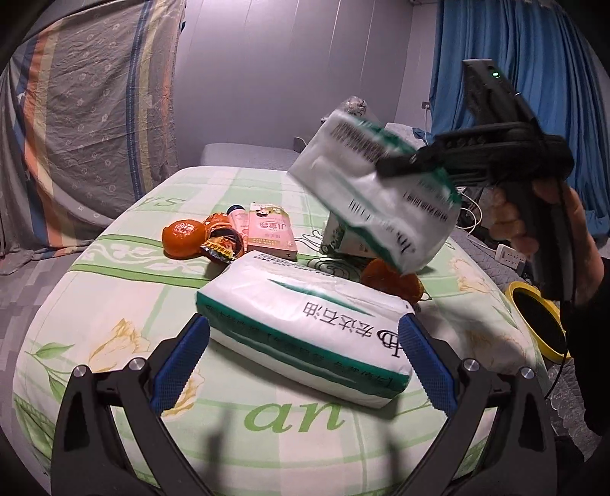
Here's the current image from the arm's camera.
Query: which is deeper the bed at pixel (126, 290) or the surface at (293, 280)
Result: bed at pixel (126, 290)
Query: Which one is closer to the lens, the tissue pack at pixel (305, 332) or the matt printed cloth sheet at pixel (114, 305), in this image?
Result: tissue pack
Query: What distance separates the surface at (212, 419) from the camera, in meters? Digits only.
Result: 0.118
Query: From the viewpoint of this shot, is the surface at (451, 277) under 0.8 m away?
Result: Yes
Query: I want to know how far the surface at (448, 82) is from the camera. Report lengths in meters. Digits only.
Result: 1.406
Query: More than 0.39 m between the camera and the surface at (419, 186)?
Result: No
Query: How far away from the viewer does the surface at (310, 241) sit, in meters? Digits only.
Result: 0.358
